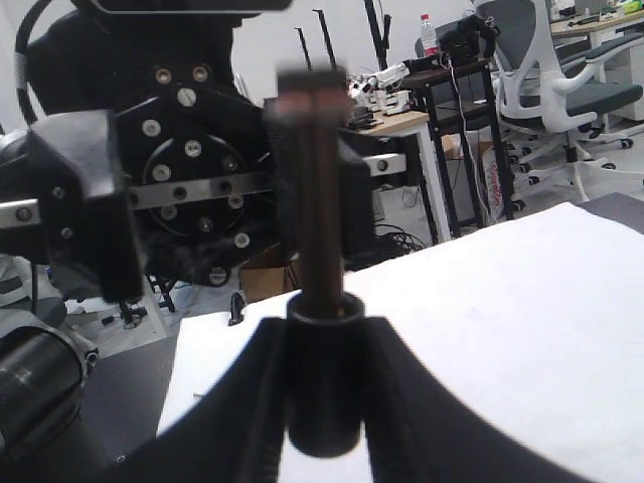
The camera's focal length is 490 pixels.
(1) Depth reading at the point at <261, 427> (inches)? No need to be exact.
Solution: It's about 3 inches away.
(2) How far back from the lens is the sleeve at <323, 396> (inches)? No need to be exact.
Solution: The camera is 4 inches from the sleeve at <323, 396>.
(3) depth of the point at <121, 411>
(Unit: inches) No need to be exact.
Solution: Roughly 22 inches from the viewpoint.
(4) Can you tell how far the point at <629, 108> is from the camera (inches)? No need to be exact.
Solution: It's 110 inches away.
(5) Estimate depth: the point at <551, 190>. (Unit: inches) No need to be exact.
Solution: It's roughly 95 inches from the lens.
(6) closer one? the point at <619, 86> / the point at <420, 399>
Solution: Closer: the point at <420, 399>
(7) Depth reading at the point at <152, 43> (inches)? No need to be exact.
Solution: It's about 7 inches away.
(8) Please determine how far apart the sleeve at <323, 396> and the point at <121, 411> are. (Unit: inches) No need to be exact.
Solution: Around 21 inches.
